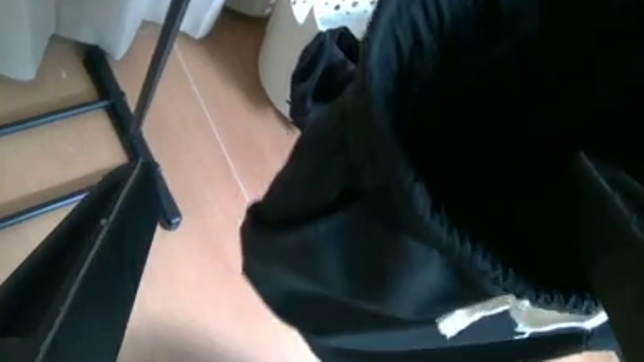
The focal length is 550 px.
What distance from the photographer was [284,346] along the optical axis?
3.558 feet

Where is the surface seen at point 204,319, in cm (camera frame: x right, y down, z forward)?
(-22.6, 26.6, 103.5)

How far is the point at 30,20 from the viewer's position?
0.880m

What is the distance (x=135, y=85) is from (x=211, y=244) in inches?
14.62

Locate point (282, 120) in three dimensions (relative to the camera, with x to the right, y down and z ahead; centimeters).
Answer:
(-9.2, -14.0, 127.7)

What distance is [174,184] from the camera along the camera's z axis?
1.106 m

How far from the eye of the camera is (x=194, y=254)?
3.516 feet

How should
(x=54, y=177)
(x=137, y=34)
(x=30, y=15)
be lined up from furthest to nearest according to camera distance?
(x=137, y=34) > (x=54, y=177) > (x=30, y=15)

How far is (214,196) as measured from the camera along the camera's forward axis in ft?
3.724

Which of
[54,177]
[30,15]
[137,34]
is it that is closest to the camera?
[30,15]

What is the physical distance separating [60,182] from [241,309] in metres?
0.416

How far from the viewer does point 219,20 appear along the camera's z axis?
4.253ft

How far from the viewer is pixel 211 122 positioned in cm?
119.4

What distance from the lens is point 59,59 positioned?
1.082 metres

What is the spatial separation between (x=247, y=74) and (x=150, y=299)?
565 mm

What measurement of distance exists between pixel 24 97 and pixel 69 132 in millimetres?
102

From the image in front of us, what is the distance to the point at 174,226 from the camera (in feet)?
3.486

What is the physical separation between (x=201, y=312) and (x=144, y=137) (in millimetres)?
375

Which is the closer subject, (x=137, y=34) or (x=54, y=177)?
(x=54, y=177)

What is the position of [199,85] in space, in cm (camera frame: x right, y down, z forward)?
(-27.3, -21.1, 121.5)

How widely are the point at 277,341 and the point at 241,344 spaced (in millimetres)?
77

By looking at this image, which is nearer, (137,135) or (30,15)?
(30,15)
